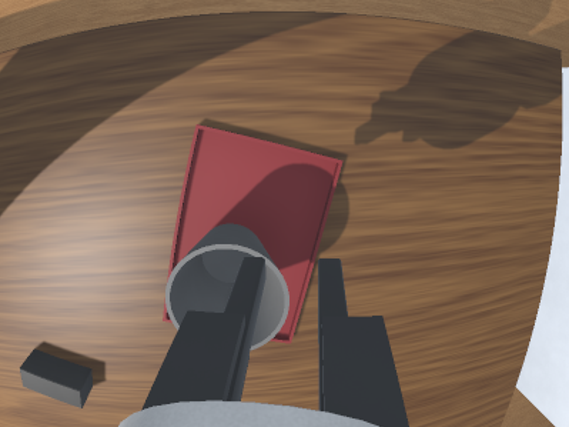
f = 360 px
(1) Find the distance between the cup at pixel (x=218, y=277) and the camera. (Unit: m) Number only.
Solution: 0.297
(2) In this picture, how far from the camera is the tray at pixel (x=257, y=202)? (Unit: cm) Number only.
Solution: 28.9
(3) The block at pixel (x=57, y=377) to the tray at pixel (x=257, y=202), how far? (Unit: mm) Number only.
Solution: 270
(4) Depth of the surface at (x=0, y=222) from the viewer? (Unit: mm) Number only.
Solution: 269
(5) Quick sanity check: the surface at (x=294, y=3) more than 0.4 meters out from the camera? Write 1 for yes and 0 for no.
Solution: 1
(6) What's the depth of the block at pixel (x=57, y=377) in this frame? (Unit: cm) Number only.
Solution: 28.1
